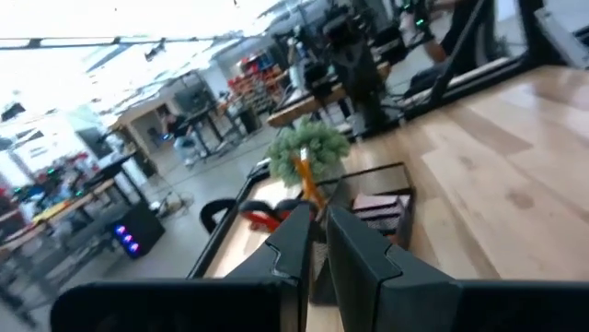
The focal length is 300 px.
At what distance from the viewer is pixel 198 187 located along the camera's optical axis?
4.949 metres

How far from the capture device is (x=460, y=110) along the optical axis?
632 millimetres

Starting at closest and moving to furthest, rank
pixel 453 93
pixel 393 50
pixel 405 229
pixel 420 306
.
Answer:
1. pixel 420 306
2. pixel 405 229
3. pixel 393 50
4. pixel 453 93

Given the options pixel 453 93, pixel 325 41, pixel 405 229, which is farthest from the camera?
pixel 453 93

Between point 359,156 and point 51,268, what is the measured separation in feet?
11.795

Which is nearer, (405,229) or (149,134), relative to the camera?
(405,229)

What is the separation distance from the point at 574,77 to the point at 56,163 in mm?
4724

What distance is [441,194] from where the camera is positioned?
0.417m

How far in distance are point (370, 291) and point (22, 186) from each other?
449.9 cm

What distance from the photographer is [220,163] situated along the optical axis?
215.86 inches

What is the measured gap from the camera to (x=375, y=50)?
544 mm

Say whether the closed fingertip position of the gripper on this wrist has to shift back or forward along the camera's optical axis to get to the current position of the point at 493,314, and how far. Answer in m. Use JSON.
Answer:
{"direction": "back", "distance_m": 0.074}

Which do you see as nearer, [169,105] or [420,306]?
[420,306]

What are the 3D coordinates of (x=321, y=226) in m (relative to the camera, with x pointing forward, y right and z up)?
(0.335, 0.028, -0.065)

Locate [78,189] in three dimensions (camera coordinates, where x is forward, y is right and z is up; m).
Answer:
(3.639, -2.686, -0.258)

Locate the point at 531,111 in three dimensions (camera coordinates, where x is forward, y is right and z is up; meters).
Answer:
(0.496, 0.395, 0.096)

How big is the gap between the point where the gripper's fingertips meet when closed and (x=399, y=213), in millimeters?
277

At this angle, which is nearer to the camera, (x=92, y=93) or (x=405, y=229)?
(x=405, y=229)

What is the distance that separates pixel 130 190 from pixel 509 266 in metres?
4.586

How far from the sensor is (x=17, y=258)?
2.794 m

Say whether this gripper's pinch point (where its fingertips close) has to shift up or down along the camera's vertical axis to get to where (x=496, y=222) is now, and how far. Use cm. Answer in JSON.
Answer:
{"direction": "down", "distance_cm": 4.1}

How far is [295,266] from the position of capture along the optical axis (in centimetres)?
6.3

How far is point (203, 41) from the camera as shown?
5280 mm

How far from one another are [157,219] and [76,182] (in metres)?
1.111

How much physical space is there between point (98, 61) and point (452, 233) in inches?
221.97

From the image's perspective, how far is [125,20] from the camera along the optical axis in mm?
4348

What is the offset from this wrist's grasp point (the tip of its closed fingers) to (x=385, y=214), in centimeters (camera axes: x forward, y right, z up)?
(25.5, 9.8, -3.7)
